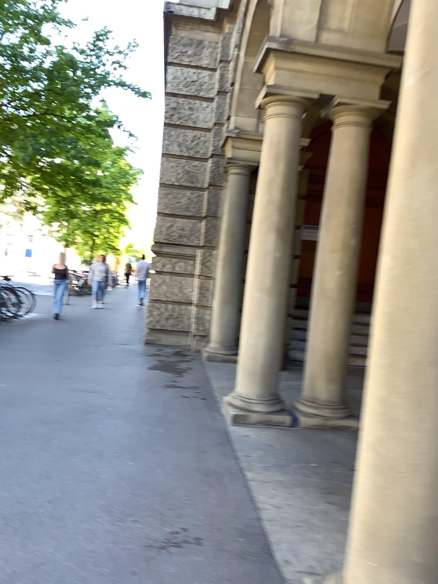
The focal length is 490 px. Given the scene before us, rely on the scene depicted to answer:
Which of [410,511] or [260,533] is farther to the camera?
[260,533]

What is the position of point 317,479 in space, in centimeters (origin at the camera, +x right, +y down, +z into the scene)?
(68, 133, 343)

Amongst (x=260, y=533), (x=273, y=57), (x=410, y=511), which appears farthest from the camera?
(x=273, y=57)

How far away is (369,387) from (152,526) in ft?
5.17

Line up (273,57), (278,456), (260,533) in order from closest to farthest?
(260,533)
(278,456)
(273,57)

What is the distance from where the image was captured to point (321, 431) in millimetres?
4449

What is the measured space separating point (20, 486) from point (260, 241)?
2806mm

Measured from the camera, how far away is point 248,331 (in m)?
4.76

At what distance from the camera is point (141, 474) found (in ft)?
10.9

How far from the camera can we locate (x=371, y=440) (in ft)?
5.88

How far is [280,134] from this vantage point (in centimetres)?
461

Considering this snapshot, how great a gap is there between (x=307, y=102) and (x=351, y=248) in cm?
147

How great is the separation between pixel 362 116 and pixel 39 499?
421 cm

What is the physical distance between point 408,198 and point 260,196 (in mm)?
2946

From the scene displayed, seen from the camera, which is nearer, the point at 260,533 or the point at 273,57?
the point at 260,533

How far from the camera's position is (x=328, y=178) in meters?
4.68

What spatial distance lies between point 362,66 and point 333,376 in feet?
9.67

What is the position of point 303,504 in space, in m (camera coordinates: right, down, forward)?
(0.52, 1.34, 3.05)

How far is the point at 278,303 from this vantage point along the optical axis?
4.64 metres

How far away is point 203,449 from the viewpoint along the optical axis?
12.6 feet

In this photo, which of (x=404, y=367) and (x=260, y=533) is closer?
(x=404, y=367)

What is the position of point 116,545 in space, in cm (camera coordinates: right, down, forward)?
(-53, 131, 250)

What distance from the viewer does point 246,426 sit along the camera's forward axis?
14.6 feet
